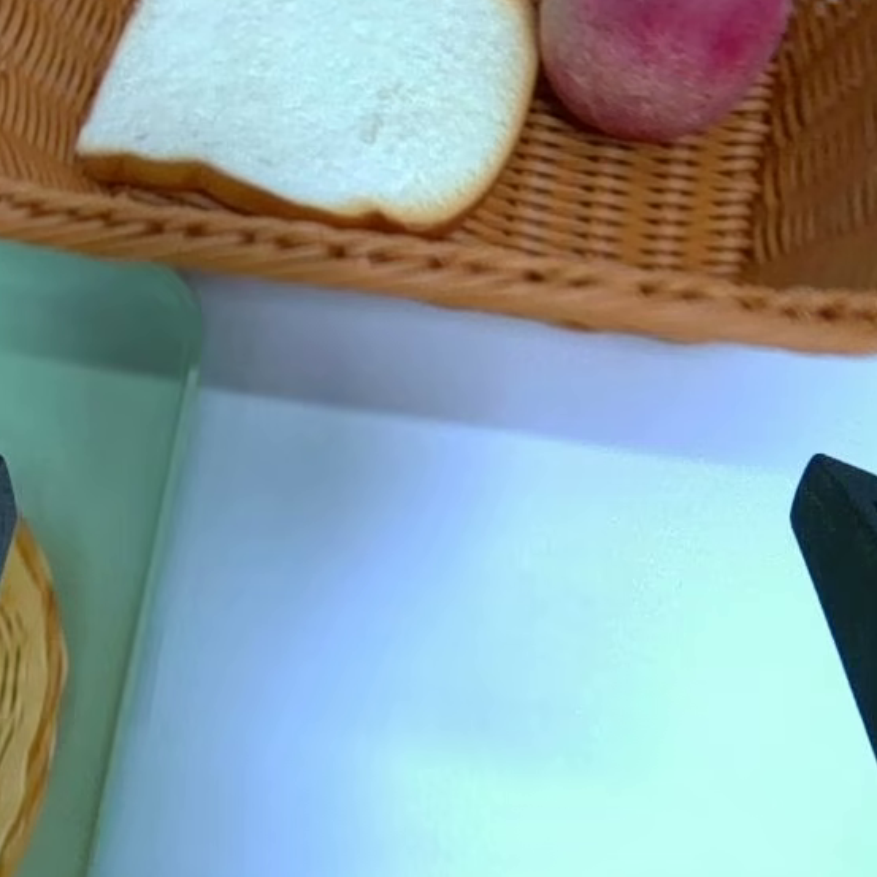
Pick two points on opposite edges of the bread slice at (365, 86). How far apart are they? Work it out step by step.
Real span ≈ 13.6 cm
Opposite edges: (111, 60), (528, 103)
Span in pixels = sqrt((528 - 111)^2 + (103 - 60)^2) = 419 px
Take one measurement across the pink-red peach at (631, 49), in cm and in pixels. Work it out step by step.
Real span ≈ 6.8 cm
Opposite edges: (541, 49), (774, 49)
Span in pixels = 774 - 541 = 233 px
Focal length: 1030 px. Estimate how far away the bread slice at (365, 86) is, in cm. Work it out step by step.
Distance = focal length * real span / span in pixels = 1030 * 13.6 / 419 = 33.4 cm
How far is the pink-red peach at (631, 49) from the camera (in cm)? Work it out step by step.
Distance = focal length * real span / span in pixels = 1030 * 6.8 / 233 = 30.1 cm
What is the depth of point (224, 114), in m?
0.329
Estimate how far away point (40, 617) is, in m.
0.307
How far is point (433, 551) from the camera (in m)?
0.339
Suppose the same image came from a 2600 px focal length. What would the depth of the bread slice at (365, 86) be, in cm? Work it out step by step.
Distance = focal length * real span / span in pixels = 2600 * 13.6 / 419 = 84.4 cm
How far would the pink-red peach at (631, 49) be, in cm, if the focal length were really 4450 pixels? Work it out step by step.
Distance = focal length * real span / span in pixels = 4450 * 6.8 / 233 = 129.9 cm
